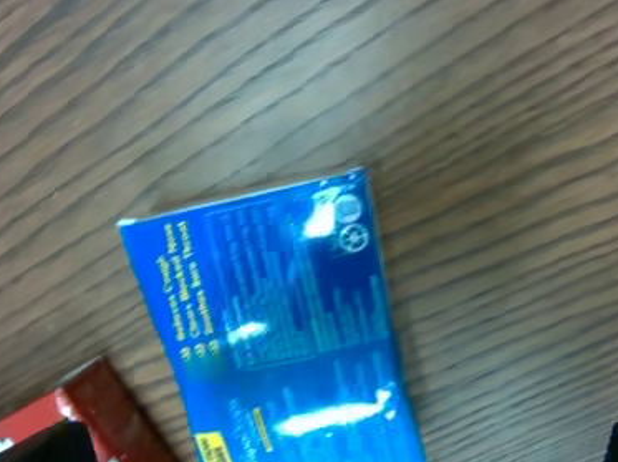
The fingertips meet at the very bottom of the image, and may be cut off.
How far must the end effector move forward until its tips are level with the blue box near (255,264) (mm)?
Around 83 mm.

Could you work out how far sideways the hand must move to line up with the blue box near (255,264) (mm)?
28 mm left.

